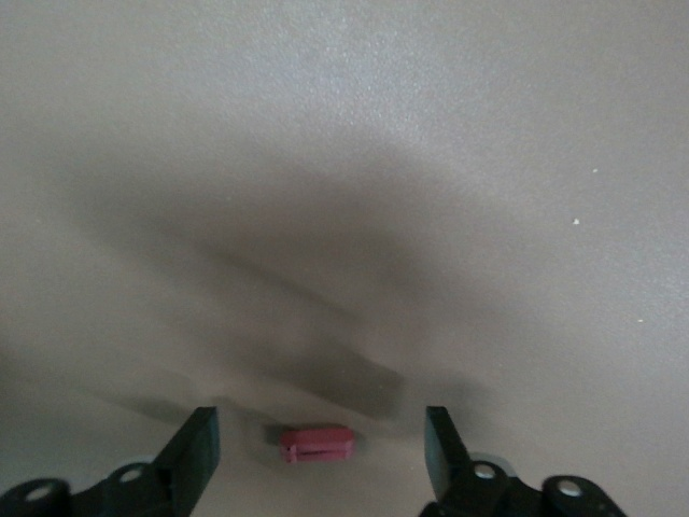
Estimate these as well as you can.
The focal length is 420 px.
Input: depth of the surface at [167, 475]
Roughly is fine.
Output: That's 12 cm.
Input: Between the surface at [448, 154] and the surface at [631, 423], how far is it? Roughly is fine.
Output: Just about 13 cm.
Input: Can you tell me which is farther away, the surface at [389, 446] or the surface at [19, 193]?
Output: The surface at [389, 446] is further away.
